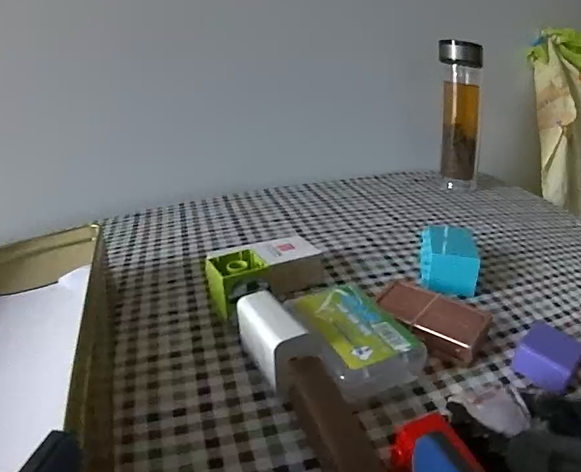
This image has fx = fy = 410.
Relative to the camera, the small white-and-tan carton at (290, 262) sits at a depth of 0.280 metres.
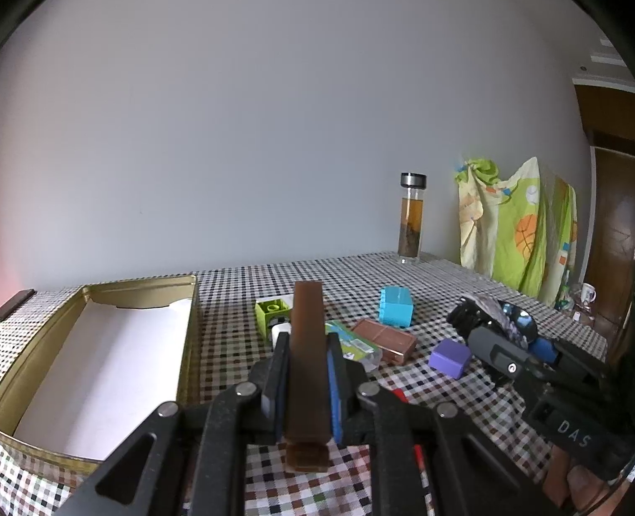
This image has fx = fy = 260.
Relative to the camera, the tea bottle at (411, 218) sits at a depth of 0.569 metres.
